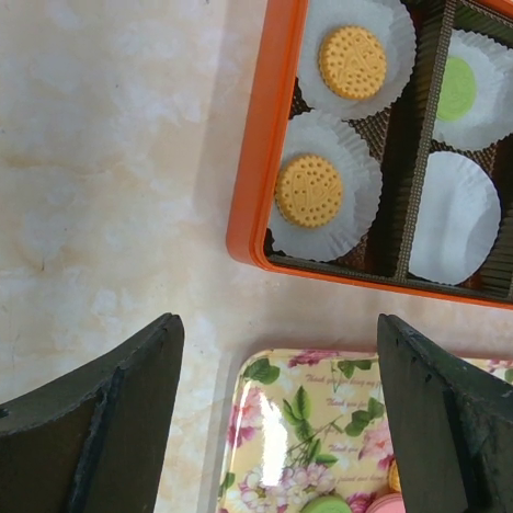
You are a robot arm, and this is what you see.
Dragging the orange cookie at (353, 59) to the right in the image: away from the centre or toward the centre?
Away from the centre
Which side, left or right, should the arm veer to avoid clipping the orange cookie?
Left
